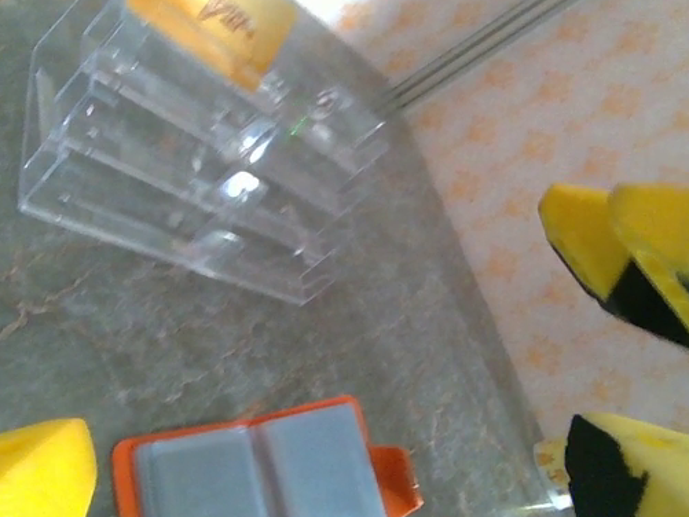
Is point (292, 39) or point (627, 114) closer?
point (292, 39)

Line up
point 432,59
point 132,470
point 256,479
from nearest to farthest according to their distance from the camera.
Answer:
point 132,470
point 256,479
point 432,59

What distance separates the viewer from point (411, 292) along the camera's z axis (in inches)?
22.02

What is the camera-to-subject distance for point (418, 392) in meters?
0.468

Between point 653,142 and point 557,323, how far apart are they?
279 millimetres

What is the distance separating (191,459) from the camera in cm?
23.1

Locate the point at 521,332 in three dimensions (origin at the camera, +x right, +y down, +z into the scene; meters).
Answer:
(0.256, 0.106, 0.793)

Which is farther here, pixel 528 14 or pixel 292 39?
pixel 528 14

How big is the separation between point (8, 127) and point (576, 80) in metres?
0.783

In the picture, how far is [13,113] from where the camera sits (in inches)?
9.58

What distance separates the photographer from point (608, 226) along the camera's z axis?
0.275 meters

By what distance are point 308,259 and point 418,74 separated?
643 millimetres

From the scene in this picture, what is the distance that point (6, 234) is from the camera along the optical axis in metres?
0.215

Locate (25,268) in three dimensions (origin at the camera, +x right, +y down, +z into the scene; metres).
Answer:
(-0.131, 0.004, 0.216)

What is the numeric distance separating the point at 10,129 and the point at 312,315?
0.218 meters

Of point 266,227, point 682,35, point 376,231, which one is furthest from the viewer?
point 682,35

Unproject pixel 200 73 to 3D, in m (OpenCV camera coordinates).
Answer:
(-0.075, -0.096, 0.276)

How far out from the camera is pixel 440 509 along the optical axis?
409 millimetres

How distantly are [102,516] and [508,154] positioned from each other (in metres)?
0.775

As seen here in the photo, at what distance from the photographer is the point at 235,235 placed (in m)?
0.327

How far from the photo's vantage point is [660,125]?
2.422 ft

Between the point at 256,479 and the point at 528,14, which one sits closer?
the point at 256,479

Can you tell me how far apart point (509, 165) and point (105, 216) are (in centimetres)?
70.0
